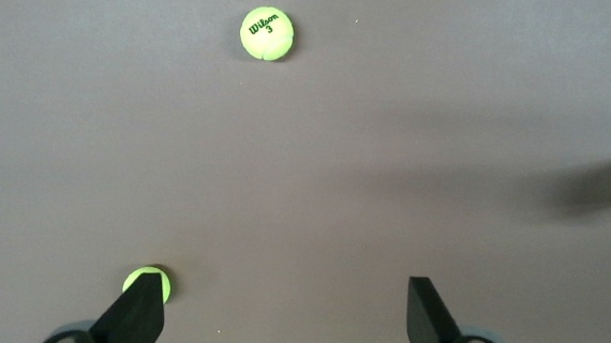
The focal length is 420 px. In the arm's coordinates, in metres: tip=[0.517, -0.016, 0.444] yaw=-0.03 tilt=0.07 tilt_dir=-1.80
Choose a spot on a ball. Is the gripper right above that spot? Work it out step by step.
Ball: at (267, 33)
Spot straight below the gripper: (309, 136)
Gap right in the picture ≈ -0.047 m
Gap up in the picture ≈ 0.141 m
Picture right, in the arm's axes = (cos(yaw), sin(yaw)) = (cos(-0.03), sin(-0.03)) = (1.000, -0.030)
Picture up, in the arm's axes = (-sin(yaw), cos(yaw)) = (0.030, 1.000)
Move = gap right × picture right + gap up × picture up = -0.047 × (1.000, -0.030) + 0.141 × (0.030, 1.000) = (-0.043, 0.142) m
New position = tip + move = (0.517, -0.016) + (-0.043, 0.142) = (0.474, 0.126) m
Distance to move = √((-0.043)² + 0.142²) = 0.148 m
Lined up (within 0.02 m)? 0.148 ≥ 0.02, so no
